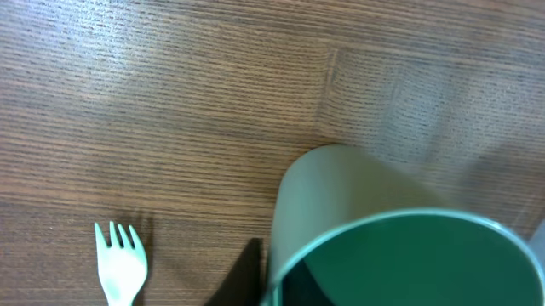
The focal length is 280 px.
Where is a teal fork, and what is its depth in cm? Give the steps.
Location: (122, 260)
Opposite edges: (98, 265), (146, 261)
Apparent span = sqrt((146 - 98)**2 + (265 - 261)**2) = 48 px
Physical span ~ 2.5 cm
Depth = focal length * physical span / apparent span = 280 * 2.5 / 48 = 14.6 cm
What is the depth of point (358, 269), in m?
0.139
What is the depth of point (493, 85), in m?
0.146
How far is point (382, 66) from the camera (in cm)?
13.6
